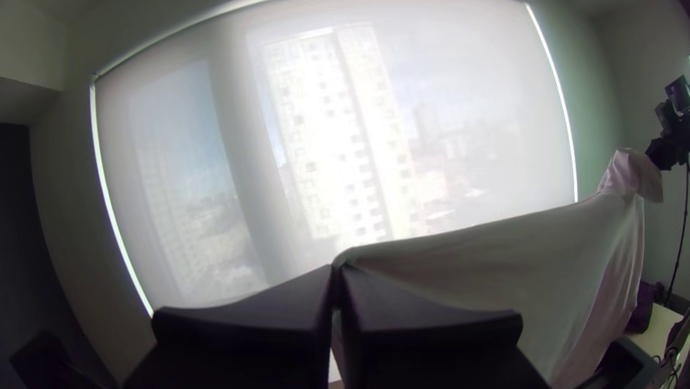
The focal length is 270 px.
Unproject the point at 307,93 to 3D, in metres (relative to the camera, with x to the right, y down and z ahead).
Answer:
(-0.110, -0.300, 0.745)

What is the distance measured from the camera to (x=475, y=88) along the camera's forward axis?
31.80 inches

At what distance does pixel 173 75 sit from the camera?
67.8cm

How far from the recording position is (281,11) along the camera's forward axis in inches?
27.39

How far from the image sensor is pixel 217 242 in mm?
757

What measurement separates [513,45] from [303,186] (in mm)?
1018

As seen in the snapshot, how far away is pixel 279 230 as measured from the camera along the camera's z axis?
2.531ft

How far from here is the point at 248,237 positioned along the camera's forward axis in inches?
30.08

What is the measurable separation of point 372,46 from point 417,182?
458 mm

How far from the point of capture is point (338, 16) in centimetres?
72.1

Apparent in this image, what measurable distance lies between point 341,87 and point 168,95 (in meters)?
0.566

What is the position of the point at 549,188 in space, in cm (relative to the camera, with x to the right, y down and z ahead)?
(88.9, -3.4, 90.0)

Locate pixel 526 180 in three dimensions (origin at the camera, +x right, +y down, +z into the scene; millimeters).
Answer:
(725, -60, 880)

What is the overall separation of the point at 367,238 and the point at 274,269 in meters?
0.303

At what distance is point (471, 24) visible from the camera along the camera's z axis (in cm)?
77.6

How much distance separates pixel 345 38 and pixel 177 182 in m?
0.703

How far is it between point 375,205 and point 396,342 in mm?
764

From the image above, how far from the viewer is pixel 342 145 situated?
0.773 m
